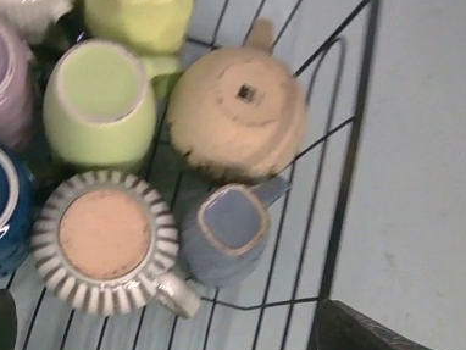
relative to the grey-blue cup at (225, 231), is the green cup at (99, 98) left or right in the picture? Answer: left
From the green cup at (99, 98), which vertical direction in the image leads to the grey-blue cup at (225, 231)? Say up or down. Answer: down
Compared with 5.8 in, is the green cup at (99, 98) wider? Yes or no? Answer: no
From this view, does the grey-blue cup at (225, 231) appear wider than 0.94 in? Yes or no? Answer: yes
